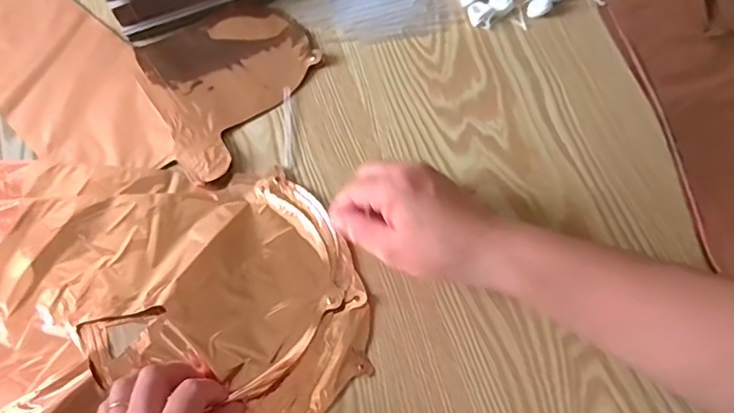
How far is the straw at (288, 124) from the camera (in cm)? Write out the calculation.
Opposite edges: (287, 89), (287, 170)
Physical span ≈ 7.1 cm
Span in the image = 170 − 89 = 81 px
Focal length ≈ 520 px
Distance from the camera = focal length × physical span ÷ span in the image = 520 × 7.1 ÷ 81 = 45.6 cm
